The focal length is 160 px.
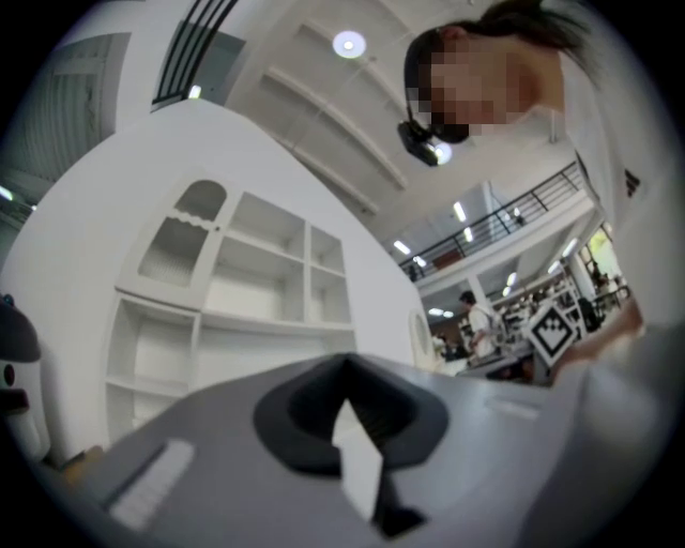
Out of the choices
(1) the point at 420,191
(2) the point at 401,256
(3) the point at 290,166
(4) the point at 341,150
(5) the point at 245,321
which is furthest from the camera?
(2) the point at 401,256

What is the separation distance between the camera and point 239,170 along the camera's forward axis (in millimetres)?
987

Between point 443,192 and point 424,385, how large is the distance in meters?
6.197

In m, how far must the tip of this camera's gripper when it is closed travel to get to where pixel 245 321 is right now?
0.543

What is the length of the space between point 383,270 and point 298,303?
1.414 m

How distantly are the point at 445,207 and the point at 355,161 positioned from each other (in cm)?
345.8

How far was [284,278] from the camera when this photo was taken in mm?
891

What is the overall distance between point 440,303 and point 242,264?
19.942ft

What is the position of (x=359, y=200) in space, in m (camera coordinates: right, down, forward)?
(0.571, -2.647, 5.536)

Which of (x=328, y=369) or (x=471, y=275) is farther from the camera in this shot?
(x=471, y=275)

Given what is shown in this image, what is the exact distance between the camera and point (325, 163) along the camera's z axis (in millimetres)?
4436

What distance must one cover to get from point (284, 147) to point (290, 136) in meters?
0.383

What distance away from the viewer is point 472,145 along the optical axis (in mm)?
3493

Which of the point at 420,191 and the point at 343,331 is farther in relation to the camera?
the point at 420,191

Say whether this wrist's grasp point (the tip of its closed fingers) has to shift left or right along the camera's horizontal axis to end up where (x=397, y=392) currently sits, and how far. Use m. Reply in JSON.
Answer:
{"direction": "right", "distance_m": 0.020}

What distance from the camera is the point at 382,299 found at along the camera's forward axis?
5.268ft

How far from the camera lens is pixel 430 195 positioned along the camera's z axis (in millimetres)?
4820

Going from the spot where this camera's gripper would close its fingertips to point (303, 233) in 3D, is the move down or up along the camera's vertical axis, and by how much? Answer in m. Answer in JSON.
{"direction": "up", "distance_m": 0.283}

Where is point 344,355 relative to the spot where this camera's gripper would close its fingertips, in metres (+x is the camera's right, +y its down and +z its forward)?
(-0.007, 0.007, 0.001)

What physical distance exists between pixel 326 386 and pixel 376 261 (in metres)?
1.866

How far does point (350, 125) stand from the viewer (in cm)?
354.4

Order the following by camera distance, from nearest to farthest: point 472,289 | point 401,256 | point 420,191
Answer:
point 472,289 → point 420,191 → point 401,256

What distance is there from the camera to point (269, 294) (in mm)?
830

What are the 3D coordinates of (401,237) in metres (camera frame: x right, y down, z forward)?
(2.288, -1.429, 6.016)

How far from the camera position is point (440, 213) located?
16.875 ft

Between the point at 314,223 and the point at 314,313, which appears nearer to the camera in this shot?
the point at 314,313

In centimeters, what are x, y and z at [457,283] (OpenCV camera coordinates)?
(285.9, 24.0, 354.9)
